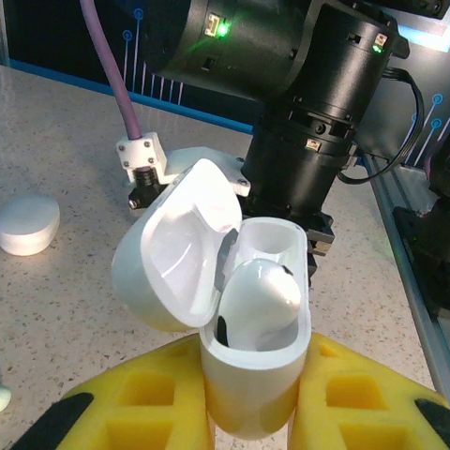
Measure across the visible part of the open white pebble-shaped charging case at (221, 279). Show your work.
Real span: about 4.5 cm
Edge pixels: (158, 197), (298, 377)
Span in pixels = sqrt((298 - 158)^2 + (377 - 197)^2) = 228 px
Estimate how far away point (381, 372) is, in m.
0.068
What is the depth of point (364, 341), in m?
0.296
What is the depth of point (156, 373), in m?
0.068
